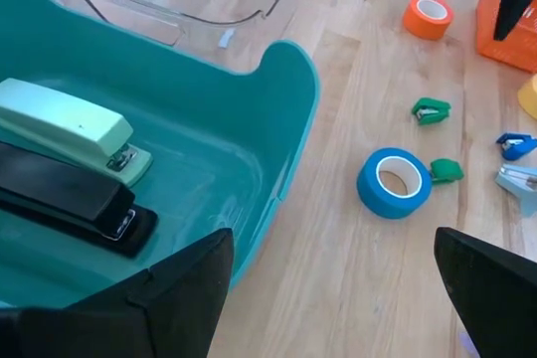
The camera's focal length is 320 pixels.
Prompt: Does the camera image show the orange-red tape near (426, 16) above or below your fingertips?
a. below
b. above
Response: b

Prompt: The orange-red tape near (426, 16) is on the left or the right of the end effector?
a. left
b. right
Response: b

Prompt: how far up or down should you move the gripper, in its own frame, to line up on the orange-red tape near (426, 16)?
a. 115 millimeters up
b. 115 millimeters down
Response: a

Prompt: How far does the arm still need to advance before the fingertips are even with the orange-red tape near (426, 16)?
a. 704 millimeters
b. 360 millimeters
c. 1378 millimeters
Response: b

